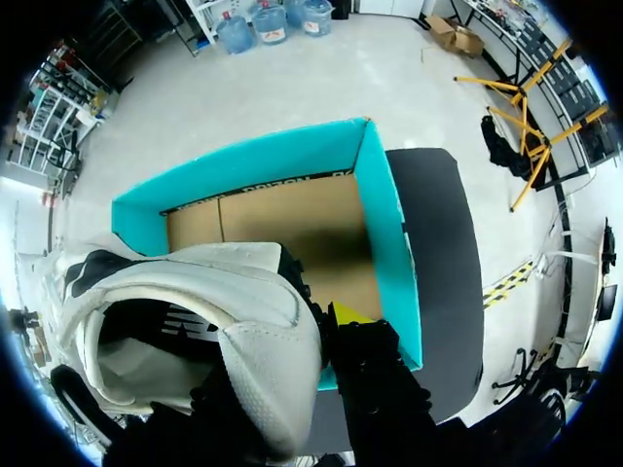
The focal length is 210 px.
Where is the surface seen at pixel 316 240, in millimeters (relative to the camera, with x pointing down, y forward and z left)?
(18, 337, -6)

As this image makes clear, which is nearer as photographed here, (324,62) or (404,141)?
(404,141)

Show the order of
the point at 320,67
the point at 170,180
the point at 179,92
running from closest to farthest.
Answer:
the point at 170,180, the point at 320,67, the point at 179,92

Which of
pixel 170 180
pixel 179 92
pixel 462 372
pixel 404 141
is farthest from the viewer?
pixel 179 92

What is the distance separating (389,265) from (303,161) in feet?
0.587

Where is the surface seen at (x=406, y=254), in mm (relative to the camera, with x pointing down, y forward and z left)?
(24, 186, -91)

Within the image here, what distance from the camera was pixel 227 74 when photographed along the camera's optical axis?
4.297 feet

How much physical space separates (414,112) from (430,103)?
0.694ft

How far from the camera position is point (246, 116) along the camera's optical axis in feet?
4.068

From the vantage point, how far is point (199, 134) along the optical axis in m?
1.261

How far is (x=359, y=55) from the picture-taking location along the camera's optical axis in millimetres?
1236

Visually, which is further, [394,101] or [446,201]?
[394,101]

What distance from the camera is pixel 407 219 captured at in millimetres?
334

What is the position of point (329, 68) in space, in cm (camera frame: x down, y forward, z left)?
(-124.9, 123.8, -12.5)

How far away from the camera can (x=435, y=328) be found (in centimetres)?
31.3

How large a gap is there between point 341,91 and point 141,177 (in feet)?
5.777

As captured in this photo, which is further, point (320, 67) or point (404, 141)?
point (320, 67)

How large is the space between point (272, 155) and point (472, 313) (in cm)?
47.4

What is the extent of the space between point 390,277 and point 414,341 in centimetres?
9.1

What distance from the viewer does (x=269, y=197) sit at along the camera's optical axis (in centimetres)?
34.8

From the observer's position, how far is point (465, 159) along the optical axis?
1101 millimetres

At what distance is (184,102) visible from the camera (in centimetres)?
132.0

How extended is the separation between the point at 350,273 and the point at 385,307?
8.1cm
